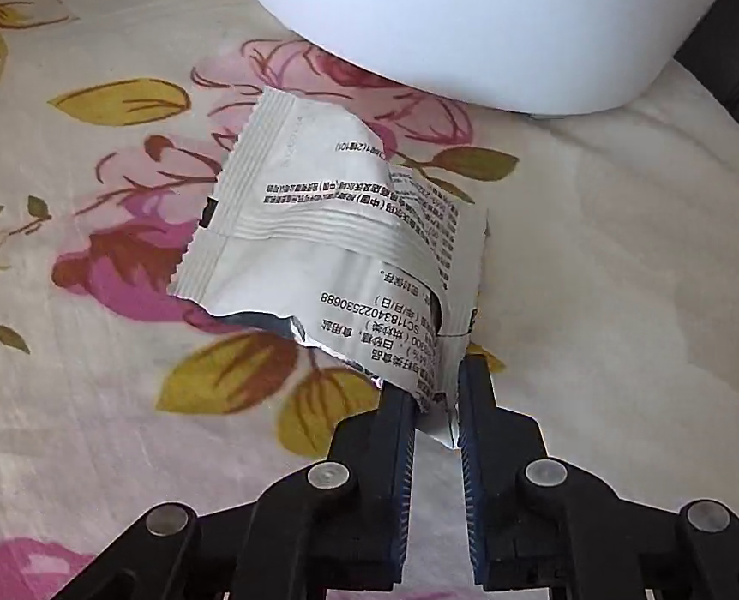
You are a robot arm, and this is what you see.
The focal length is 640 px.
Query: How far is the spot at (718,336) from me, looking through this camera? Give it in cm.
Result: The spot at (718,336) sits about 16.3 centimeters away.
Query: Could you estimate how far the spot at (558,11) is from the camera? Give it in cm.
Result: Roughly 13.2 centimeters.
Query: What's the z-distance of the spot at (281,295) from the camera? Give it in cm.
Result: About 11.6 centimeters from the camera.
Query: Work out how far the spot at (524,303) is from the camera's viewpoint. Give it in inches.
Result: I'd estimate 6.1 inches.
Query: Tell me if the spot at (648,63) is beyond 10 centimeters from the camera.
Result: yes
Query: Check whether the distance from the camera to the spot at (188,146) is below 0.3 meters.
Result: yes
